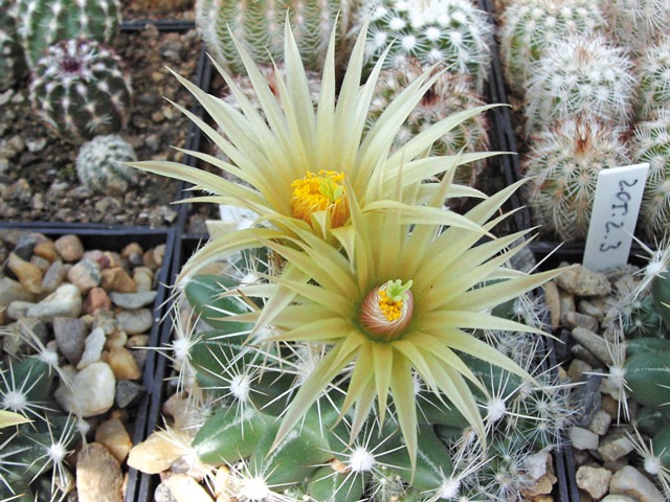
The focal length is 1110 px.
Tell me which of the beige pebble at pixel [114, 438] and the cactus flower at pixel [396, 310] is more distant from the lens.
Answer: beige pebble
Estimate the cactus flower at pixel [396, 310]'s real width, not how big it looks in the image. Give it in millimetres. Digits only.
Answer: 53
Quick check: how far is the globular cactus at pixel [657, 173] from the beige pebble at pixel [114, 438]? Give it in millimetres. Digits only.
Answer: 139
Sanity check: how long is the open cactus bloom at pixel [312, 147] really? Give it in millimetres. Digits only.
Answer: 65
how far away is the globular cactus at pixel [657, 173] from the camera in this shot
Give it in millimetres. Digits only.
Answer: 262
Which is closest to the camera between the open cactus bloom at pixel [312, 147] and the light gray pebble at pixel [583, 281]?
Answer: open cactus bloom
